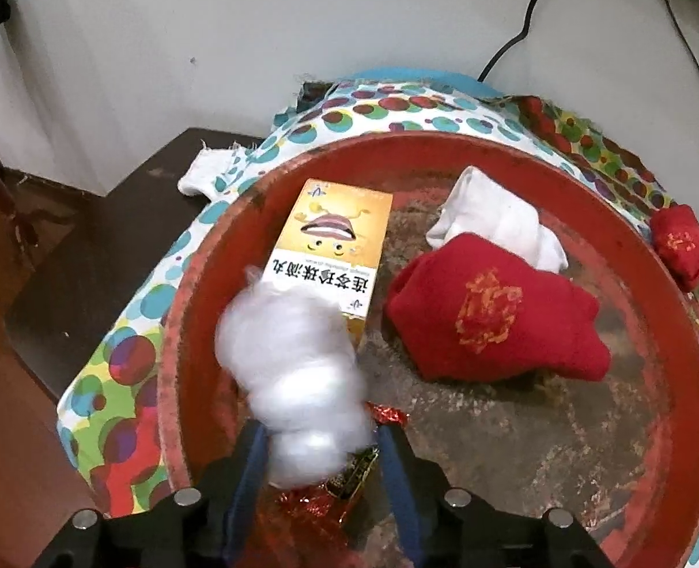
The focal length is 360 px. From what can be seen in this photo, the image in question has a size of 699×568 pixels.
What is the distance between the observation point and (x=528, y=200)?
0.828 feet

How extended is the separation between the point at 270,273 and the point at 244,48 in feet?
1.508

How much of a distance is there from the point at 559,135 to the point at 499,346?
339mm

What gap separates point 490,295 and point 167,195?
480mm

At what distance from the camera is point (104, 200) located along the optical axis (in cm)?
46.0

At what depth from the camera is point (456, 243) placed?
0.139 metres

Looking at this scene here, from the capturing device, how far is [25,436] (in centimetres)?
62.9

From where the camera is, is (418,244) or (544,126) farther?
(544,126)

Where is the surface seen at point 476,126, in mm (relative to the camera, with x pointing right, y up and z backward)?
(114, 144, -282)

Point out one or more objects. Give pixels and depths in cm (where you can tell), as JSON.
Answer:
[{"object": "big round red tray", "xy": [673, 306]}, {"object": "rolled white sock", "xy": [497, 222], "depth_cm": 17.4}, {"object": "crumpled clear plastic bag", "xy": [295, 380]}]

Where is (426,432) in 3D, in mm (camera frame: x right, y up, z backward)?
(36, -67, -150)

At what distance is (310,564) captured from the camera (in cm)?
11.1

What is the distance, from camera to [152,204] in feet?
1.476

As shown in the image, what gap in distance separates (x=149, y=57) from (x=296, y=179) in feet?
1.903

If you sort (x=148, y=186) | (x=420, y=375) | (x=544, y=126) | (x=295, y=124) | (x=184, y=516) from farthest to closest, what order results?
(x=148, y=186), (x=544, y=126), (x=295, y=124), (x=420, y=375), (x=184, y=516)

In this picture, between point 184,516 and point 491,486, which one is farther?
point 491,486

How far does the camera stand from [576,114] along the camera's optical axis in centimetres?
31.1

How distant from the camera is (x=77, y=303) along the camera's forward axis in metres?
0.348
